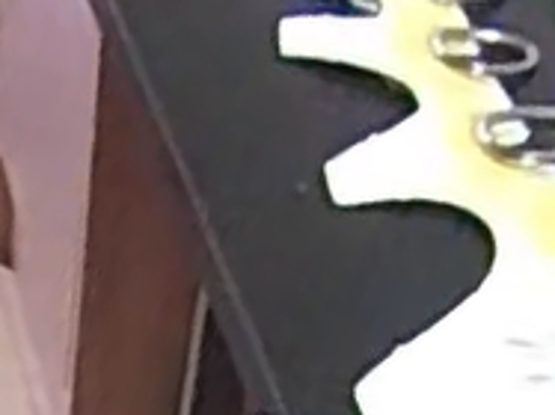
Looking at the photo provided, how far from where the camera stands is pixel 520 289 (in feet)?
1.299

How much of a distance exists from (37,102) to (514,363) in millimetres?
962

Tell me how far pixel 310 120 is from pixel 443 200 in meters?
0.042

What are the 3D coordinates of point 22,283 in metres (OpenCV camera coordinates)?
(-0.205, 0.061, 1.442)

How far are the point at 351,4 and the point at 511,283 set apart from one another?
0.107 m

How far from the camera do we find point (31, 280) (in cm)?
143.9

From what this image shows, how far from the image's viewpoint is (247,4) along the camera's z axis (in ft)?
1.552

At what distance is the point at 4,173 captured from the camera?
1403 mm

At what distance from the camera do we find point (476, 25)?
0.472 m

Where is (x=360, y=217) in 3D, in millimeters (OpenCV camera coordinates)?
(19, 2, 422)

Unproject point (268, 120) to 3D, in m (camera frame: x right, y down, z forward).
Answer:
(-0.002, -0.021, 0.437)

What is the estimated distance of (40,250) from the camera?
4.665 ft

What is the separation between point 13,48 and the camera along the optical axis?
1291 millimetres

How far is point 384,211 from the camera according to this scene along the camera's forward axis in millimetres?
421

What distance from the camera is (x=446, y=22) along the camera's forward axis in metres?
0.470
